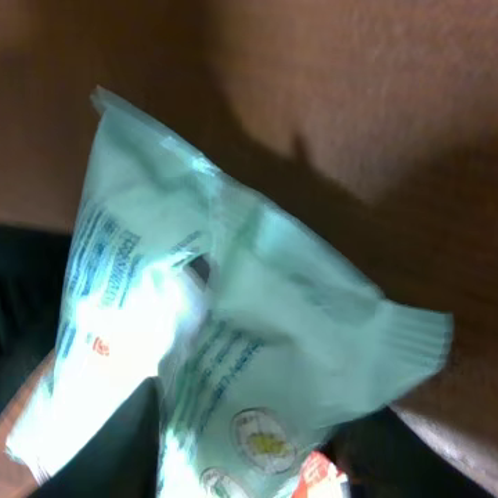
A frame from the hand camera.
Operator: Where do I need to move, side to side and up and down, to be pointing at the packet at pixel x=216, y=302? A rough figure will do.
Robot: left: 4 millimeters, up: 24 millimeters
